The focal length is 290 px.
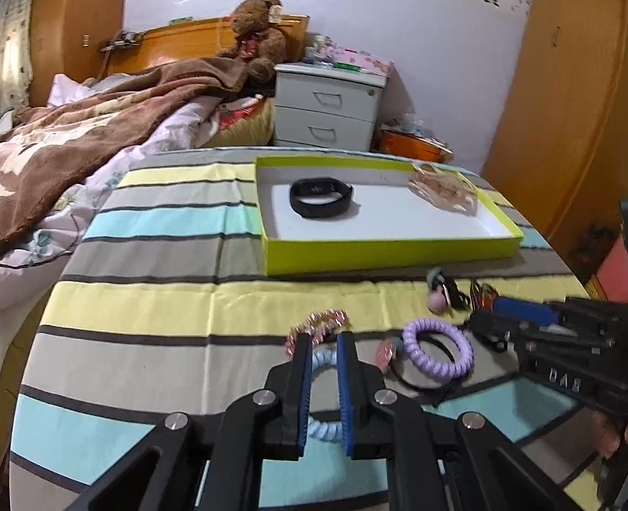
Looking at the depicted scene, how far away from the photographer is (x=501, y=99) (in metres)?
1.08

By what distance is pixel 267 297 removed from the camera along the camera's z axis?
0.647 ft

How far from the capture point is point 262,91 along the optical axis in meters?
1.02

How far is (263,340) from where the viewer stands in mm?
171

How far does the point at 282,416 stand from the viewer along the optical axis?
0.07 m

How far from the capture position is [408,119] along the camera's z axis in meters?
1.24

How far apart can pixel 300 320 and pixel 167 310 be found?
9.2 cm

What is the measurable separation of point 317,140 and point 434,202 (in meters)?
0.83

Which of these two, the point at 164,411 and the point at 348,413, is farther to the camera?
the point at 164,411

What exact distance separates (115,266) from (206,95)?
828mm

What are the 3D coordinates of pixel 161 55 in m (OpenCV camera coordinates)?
(-0.953, -1.250, 1.274)

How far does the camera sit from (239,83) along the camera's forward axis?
95.9cm

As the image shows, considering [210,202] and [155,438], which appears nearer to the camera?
[155,438]

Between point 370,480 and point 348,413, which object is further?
point 370,480

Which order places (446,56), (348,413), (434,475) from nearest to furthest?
(434,475)
(348,413)
(446,56)

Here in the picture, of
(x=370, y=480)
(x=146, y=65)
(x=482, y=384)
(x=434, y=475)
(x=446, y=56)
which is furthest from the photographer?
(x=146, y=65)

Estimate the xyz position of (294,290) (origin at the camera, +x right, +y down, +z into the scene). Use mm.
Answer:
(-14, 25, 205)

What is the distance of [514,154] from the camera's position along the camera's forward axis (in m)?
0.93

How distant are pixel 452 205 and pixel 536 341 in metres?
0.24

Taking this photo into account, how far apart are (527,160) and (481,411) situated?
1067mm

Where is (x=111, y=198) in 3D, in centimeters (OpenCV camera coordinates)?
(-23.8, -6.9, 27.1)

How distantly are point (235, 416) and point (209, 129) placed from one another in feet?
2.88

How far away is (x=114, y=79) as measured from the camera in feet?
3.86
